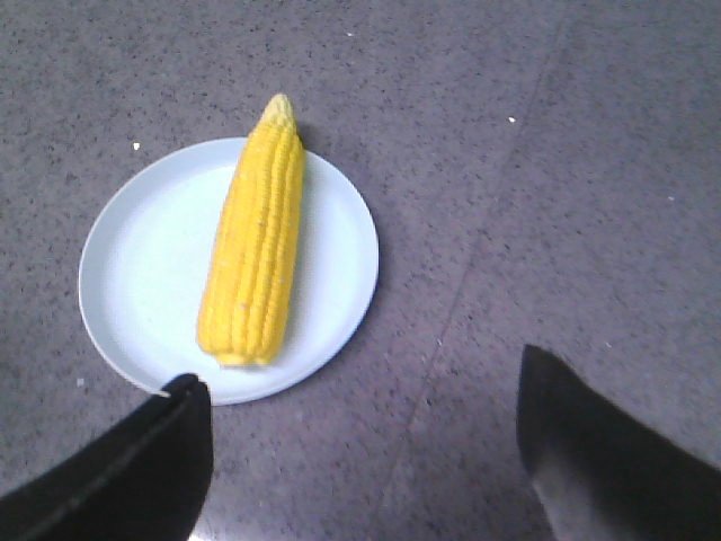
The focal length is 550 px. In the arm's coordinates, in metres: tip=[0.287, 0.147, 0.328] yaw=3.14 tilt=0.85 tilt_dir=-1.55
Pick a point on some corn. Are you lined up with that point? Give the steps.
Corn: pixel (246, 298)
Going straight down, the gripper lands at: (385, 500)
Offset right in the image ≈ -0.071 m
Offset up in the image ≈ 0.098 m
Image right, in the arm's axes = (cos(yaw), sin(yaw)) = (cos(3.14), sin(3.14)) = (-1.000, 0.002)
Image up, in the arm's axes = (-sin(yaw), cos(yaw)) = (-0.002, -1.000)
Move = offset right × image right + offset up × image up = -0.071 × (-1.000, 0.002) + 0.098 × (-0.002, -1.000) = (0.071, -0.098) m
Target = tip + move = (0.287, 0.147) + (0.071, -0.098) = (0.358, 0.049) m
Distance to move = √(0.071² + (-0.098)²) = 0.121 m
Lined up (within 0.02 m)? 0.121 ≥ 0.02, so no
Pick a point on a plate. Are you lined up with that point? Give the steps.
Plate: pixel (149, 245)
Going straight down, the gripper lands at: (385, 500)
Offset right in the image ≈ -0.150 m
Offset up in the image ≈ 0.158 m
Image right, in the arm's axes = (cos(yaw), sin(yaw)) = (cos(3.14), sin(3.14)) = (-1.000, 0.002)
Image up, in the arm's axes = (-sin(yaw), cos(yaw)) = (-0.002, -1.000)
Move = offset right × image right + offset up × image up = -0.150 × (-1.000, 0.002) + 0.158 × (-0.002, -1.000) = (0.150, -0.158) m
Target = tip + move = (0.287, 0.147) + (0.150, -0.158) = (0.437, -0.011) m
Distance to move = √(0.150² + (-0.158)²) = 0.218 m
Lined up (within 0.02 m)? 0.218 ≥ 0.02, so no
